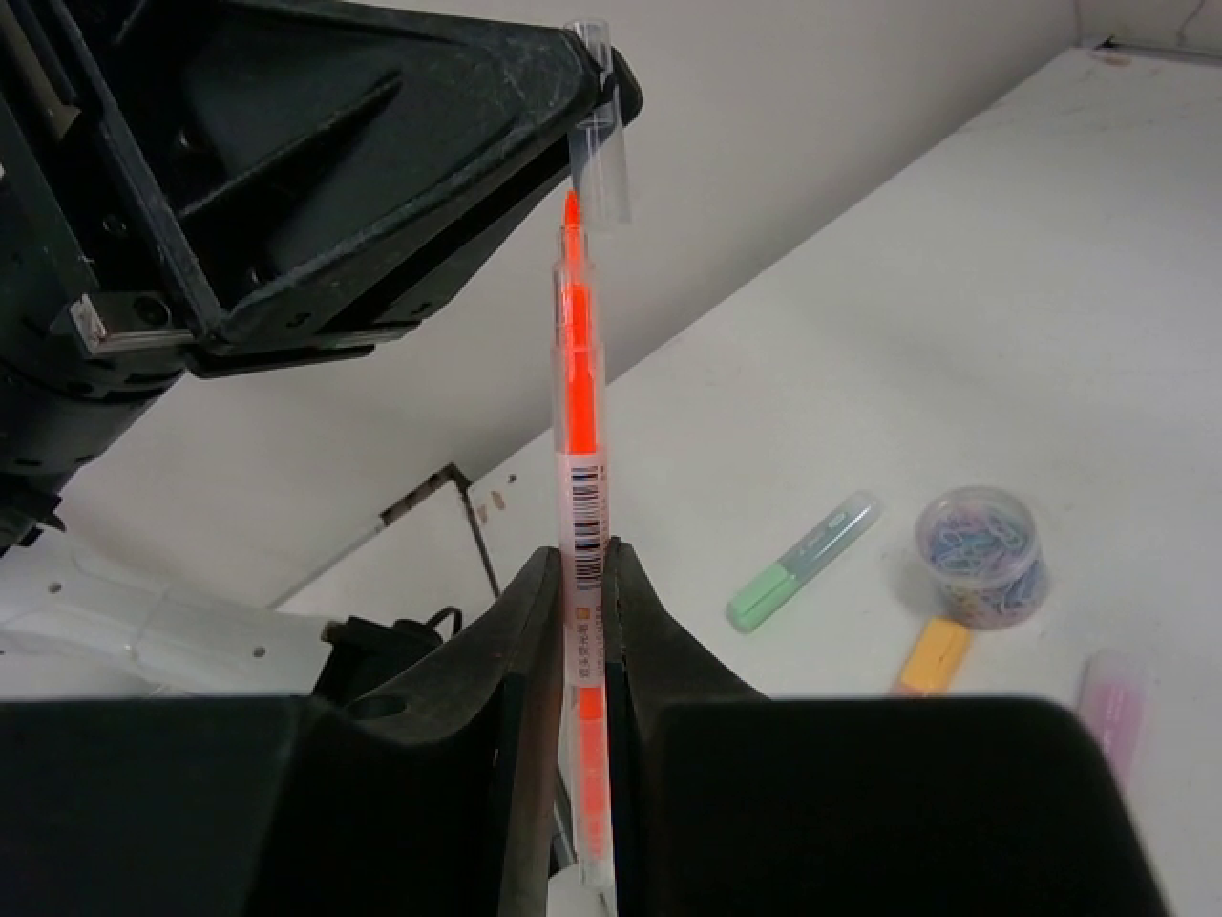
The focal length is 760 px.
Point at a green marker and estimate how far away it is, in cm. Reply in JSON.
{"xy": [825, 543], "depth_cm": 47.6}
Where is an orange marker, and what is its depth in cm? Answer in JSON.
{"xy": [579, 348], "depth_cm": 13.9}
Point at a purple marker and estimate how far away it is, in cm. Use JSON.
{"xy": [1110, 707], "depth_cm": 34.1}
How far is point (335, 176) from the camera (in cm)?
13.7
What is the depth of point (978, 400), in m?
0.496
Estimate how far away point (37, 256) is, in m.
0.163
